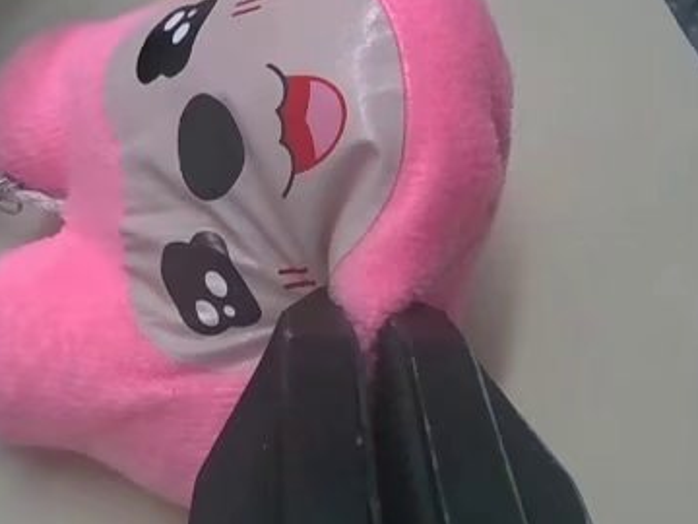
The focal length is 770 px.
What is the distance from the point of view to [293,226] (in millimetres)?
99

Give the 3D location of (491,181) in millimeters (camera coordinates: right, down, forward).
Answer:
(17, -10, 94)

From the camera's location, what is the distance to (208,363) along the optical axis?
0.112 metres

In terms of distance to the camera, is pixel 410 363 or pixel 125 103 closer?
pixel 410 363

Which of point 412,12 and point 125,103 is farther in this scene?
point 125,103

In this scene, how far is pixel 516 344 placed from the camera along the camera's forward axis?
0.172 metres

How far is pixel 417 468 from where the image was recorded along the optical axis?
2.63 inches

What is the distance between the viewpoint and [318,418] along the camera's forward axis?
6.8 cm

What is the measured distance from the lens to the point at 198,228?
11.1 centimetres

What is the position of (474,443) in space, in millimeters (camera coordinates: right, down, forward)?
(11, 16, 68)

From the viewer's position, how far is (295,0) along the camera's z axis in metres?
0.103

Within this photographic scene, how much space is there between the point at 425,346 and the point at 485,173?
0.086 feet

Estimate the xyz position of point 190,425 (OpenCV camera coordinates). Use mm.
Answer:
(-24, 25, 114)

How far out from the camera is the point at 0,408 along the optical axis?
13.1cm

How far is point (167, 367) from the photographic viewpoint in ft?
0.379

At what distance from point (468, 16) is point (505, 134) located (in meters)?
0.015

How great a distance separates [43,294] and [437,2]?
0.081 meters

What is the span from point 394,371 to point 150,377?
0.055m

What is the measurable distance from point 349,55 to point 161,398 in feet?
0.192
